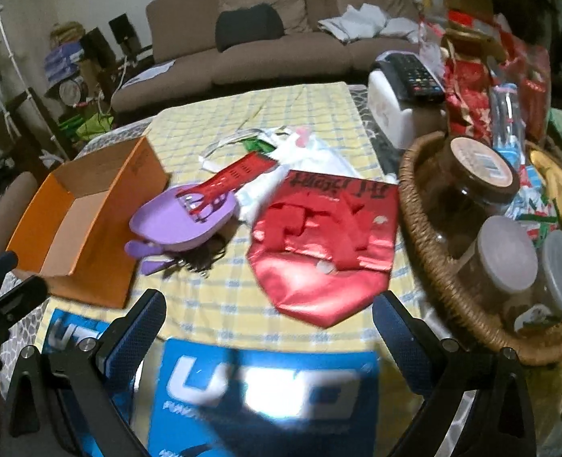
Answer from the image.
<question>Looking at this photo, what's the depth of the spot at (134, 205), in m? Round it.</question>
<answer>0.30 m.</answer>
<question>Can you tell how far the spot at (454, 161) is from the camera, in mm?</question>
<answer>189 mm.</answer>
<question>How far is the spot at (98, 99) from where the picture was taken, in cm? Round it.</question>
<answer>105 cm.</answer>
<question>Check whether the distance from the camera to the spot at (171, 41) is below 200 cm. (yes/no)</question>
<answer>Yes.</answer>
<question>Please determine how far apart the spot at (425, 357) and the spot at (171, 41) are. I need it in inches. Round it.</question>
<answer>73 in.</answer>
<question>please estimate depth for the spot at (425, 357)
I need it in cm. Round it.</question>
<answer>6 cm.</answer>
